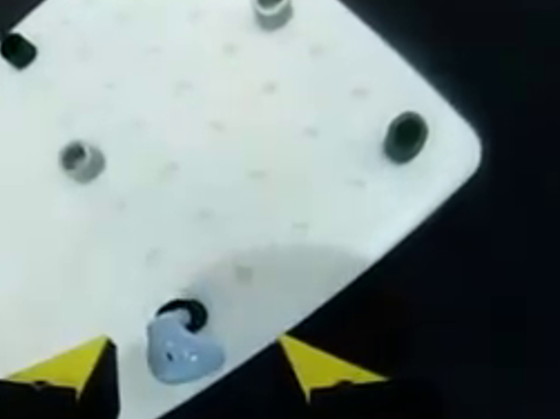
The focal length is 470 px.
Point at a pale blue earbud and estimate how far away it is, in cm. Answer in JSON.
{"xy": [186, 357], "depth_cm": 10.0}
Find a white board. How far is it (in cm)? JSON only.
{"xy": [199, 101], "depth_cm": 14.9}
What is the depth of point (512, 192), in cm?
12.1
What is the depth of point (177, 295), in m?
0.135
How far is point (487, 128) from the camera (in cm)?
12.8
